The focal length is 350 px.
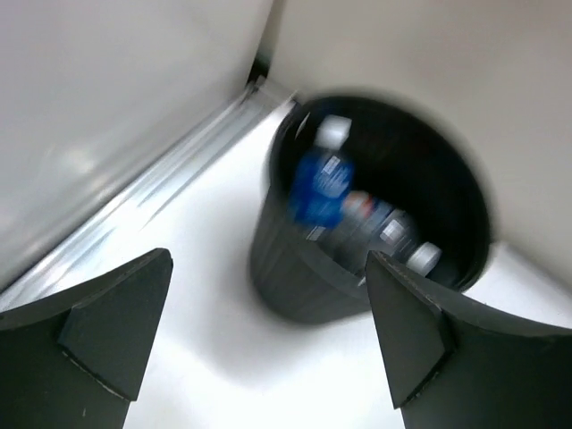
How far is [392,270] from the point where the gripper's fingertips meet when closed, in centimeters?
5.4

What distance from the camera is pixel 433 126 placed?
38.9 centimetres

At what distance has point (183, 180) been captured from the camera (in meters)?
0.598

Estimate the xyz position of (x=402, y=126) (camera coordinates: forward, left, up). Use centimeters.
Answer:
(40.1, -14.2, 10.5)

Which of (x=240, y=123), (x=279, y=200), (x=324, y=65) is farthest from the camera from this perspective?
(x=240, y=123)

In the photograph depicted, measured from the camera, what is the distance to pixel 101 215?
54.5 centimetres

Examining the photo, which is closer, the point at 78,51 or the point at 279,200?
the point at 279,200

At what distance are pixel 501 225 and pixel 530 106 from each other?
10.24 inches

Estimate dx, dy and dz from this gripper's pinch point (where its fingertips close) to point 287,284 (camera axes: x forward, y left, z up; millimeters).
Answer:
(212, -14, -52)

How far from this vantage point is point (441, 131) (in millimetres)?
388

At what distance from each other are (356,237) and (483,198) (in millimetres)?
139

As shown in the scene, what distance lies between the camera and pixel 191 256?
21.09 inches

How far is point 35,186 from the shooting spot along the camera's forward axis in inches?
16.36

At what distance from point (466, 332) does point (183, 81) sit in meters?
0.557

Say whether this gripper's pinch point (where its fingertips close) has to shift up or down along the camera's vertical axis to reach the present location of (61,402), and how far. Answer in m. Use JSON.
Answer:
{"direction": "down", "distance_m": 0.025}

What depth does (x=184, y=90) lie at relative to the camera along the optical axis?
55.9 centimetres

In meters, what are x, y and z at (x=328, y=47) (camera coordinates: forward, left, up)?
(0.615, -0.087, 0.300)

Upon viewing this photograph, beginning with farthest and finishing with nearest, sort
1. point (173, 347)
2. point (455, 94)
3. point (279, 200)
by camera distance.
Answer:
point (455, 94) → point (173, 347) → point (279, 200)

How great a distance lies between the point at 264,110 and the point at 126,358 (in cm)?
66.9

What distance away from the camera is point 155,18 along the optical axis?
0.393 metres

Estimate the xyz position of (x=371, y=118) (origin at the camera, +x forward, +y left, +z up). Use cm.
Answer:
(40.1, -10.5, 11.4)

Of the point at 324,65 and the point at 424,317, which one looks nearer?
the point at 424,317

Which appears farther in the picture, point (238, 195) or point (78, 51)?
point (238, 195)

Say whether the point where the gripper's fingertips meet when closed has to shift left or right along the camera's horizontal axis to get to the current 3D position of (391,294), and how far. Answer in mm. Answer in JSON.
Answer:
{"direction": "right", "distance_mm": 42}

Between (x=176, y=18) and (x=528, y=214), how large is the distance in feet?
2.150

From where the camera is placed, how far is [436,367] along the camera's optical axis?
0.081 m
